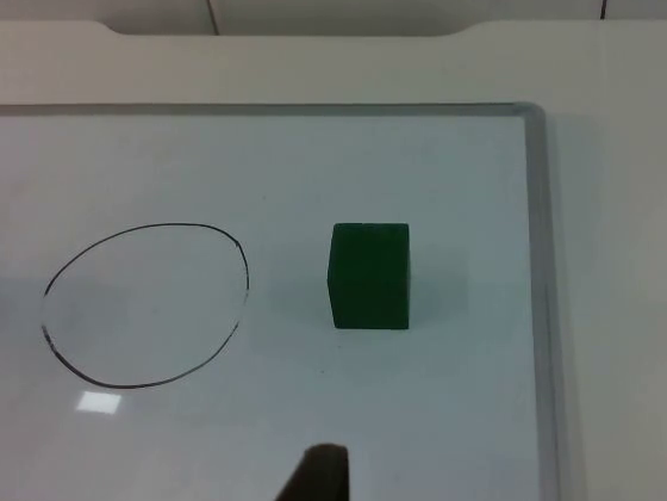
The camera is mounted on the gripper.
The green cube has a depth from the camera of 428 mm.
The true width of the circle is 140 mm.
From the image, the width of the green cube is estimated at 49 mm.
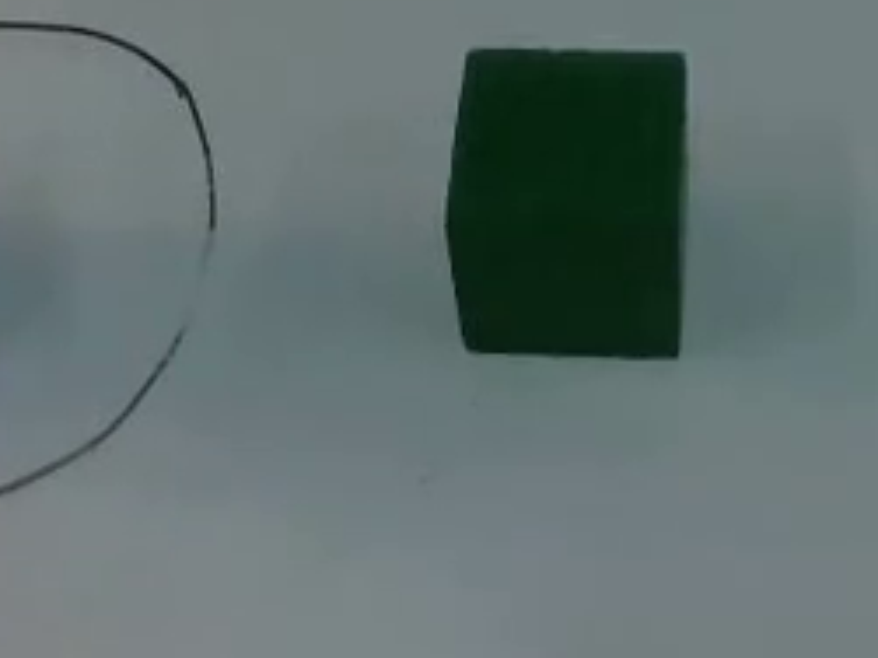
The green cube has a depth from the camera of 431 mm.
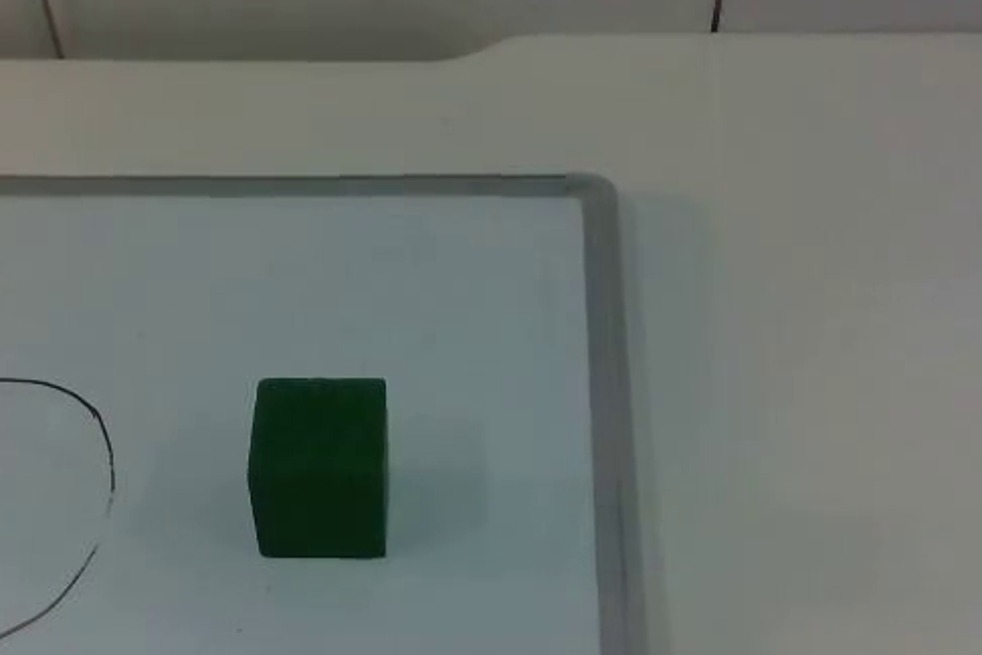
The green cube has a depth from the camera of 428 mm.
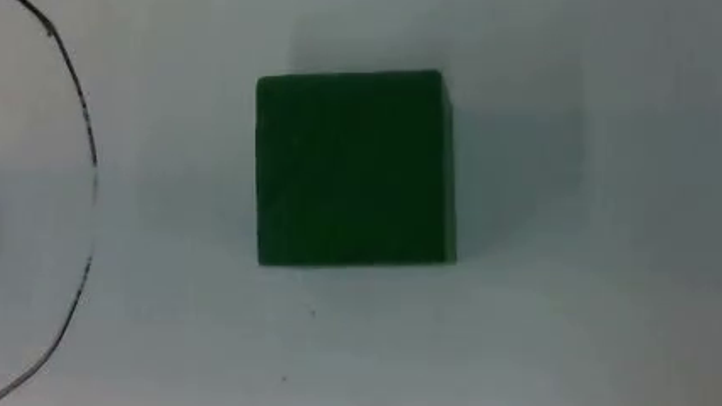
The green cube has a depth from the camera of 258 mm.
